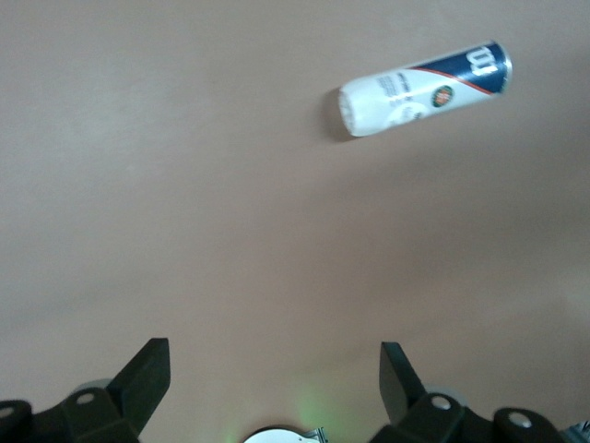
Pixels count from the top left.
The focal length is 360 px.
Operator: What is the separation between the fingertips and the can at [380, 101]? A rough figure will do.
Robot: That's about 15 inches.
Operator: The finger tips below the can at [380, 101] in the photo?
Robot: Yes.
